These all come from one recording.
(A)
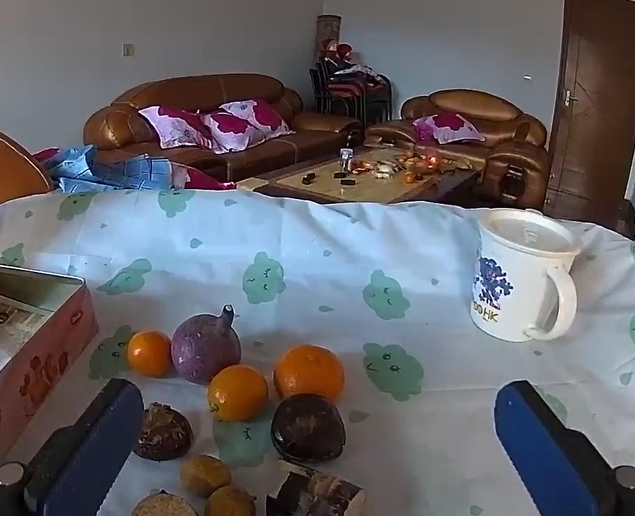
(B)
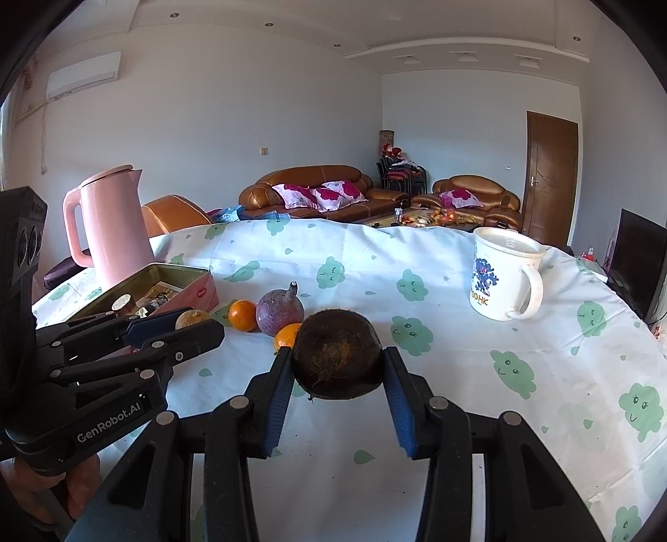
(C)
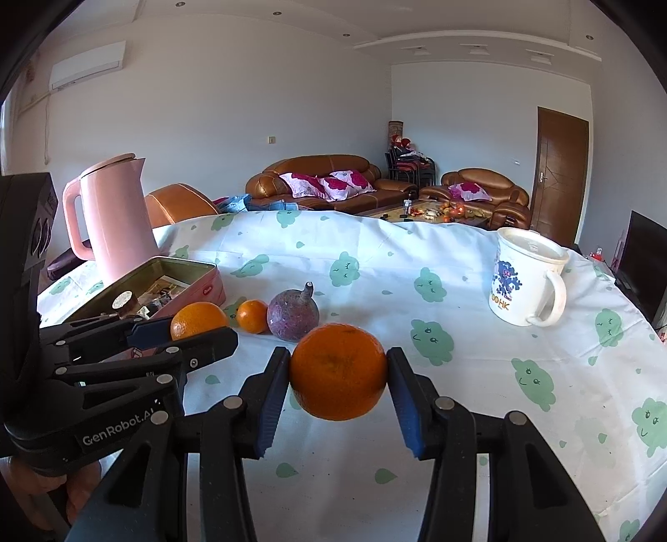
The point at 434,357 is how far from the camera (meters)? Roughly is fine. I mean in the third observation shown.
Around 0.22 meters.
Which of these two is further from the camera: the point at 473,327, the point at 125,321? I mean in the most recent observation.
The point at 473,327.
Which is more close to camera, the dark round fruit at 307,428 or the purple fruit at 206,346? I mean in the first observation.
The dark round fruit.
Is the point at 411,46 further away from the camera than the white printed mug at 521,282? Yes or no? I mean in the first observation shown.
Yes.
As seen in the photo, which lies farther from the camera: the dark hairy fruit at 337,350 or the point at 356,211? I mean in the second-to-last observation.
The point at 356,211.
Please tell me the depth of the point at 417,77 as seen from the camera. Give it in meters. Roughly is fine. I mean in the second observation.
Around 3.15 meters.
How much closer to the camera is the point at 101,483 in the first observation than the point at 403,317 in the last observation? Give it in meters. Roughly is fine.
0.19 meters.
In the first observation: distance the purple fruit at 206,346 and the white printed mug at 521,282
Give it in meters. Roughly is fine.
Around 0.25 meters.
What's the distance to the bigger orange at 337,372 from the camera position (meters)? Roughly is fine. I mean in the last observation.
Around 0.10 meters.
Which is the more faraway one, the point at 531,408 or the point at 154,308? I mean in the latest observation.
The point at 154,308.
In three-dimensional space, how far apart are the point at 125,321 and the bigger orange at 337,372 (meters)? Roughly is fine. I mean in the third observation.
Around 0.14 meters.
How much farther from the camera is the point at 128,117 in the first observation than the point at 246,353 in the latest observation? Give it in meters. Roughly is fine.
2.14 meters.
